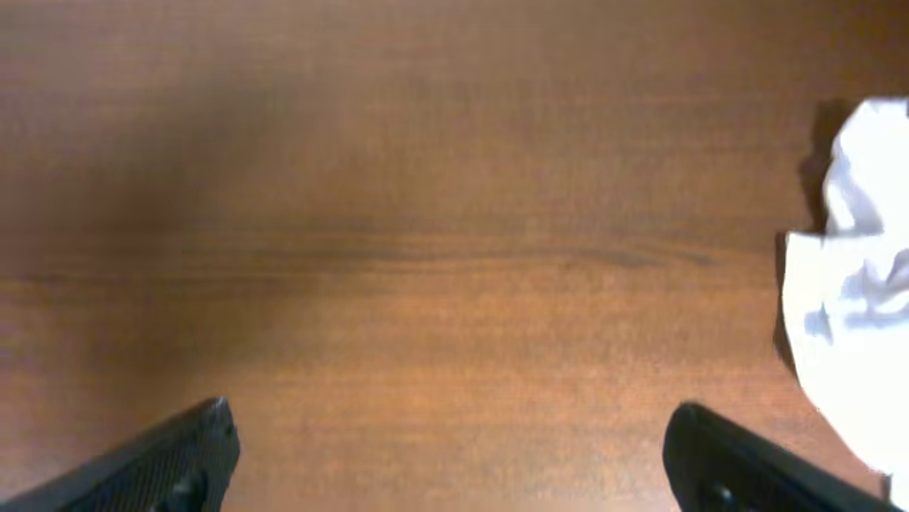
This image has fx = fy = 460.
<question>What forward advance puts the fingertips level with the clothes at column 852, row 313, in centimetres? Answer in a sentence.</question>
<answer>Depth-wise, along the approach, the clothes at column 852, row 313 lie in front of the fingers by 18.3 cm.</answer>
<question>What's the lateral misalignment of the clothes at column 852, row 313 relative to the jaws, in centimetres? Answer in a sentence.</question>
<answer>To be in line with the clothes at column 852, row 313, the fingertips should slide 26.0 cm right.</answer>
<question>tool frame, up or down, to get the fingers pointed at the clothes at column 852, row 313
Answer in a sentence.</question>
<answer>For pointing at the clothes at column 852, row 313, the required vertical shift in the end effector's frame is down.</answer>
